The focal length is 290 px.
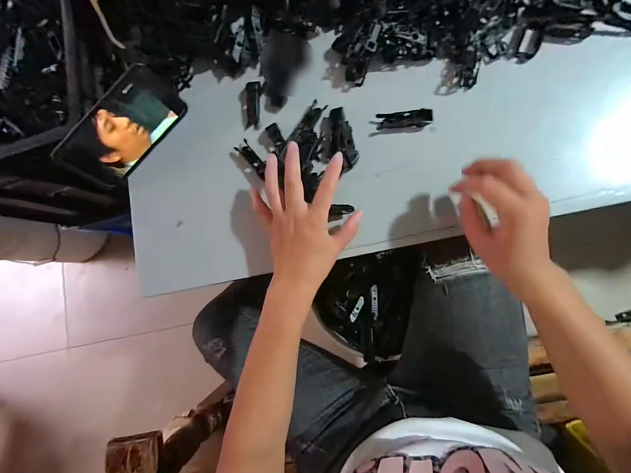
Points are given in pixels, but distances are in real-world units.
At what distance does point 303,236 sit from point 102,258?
1180mm

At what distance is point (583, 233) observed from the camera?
90.1cm

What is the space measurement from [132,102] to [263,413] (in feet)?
1.360

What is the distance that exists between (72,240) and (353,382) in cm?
104.9

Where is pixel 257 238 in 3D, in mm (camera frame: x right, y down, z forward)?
(-72, 3, 356)

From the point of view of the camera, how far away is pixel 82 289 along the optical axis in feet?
3.711

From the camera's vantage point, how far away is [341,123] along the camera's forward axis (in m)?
0.359

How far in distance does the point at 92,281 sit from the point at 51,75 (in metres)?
0.943

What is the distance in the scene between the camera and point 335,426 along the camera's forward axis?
45.4cm

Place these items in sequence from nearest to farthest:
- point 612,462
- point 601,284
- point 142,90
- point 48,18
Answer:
point 612,462 → point 142,90 → point 48,18 → point 601,284

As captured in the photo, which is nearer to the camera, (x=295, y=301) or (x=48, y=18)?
(x=295, y=301)

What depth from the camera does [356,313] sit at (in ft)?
1.812

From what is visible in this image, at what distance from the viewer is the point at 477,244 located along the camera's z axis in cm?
28.5

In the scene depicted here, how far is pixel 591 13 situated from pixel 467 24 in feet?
0.450

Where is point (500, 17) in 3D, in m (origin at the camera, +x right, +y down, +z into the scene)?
(0.228, -0.270, 0.354)

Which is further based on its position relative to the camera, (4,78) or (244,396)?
(4,78)

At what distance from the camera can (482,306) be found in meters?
0.419

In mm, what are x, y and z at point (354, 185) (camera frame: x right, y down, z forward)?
(89, -118, 659)

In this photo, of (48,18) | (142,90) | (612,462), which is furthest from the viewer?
(48,18)

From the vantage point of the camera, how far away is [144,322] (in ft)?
4.658

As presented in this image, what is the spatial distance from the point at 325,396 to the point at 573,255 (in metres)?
0.976

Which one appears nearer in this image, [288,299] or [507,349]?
[288,299]

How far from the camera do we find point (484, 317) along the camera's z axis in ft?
1.373
